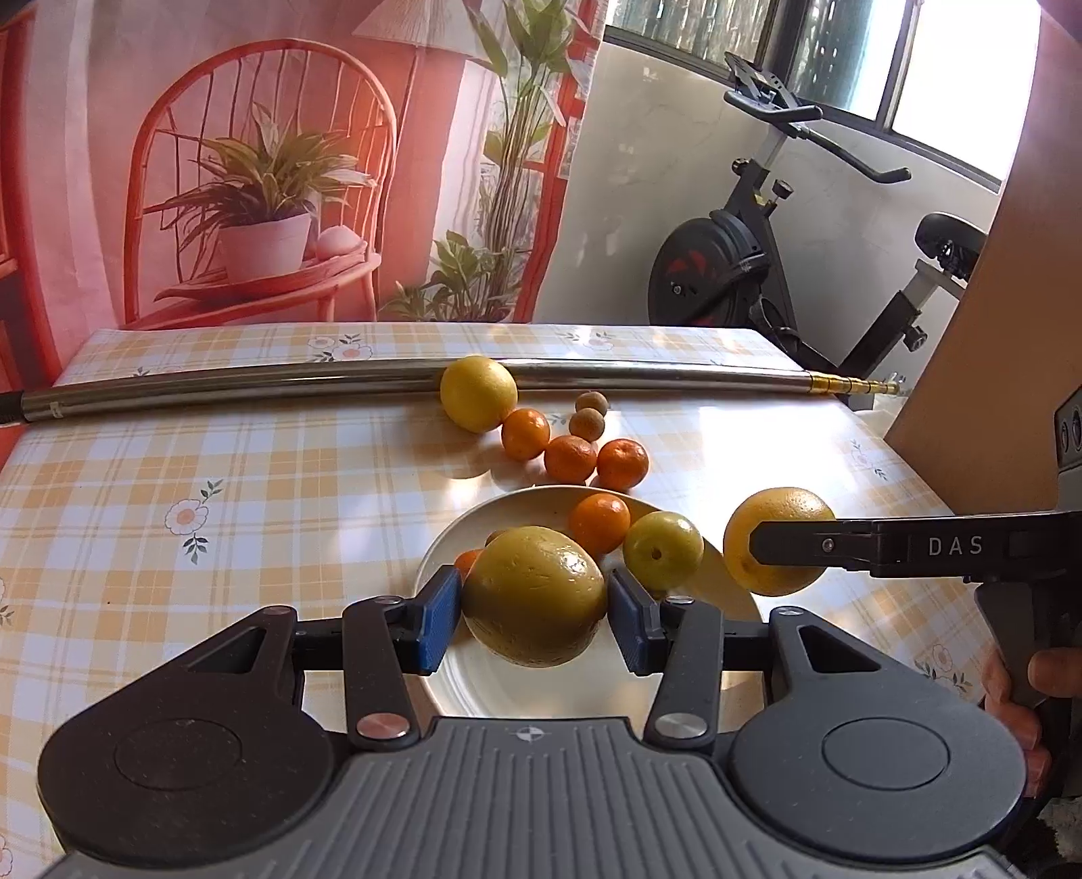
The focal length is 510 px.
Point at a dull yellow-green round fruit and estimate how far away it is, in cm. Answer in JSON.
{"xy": [535, 590], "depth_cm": 13.9}
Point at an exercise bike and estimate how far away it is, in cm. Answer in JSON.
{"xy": [715, 272], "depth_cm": 126.5}
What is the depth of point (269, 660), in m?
0.072
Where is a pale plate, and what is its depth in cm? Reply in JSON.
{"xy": [475, 681], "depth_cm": 23.2}
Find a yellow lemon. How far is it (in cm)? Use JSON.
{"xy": [771, 505], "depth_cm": 22.6}
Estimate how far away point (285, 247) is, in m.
0.597
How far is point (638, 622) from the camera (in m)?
0.107
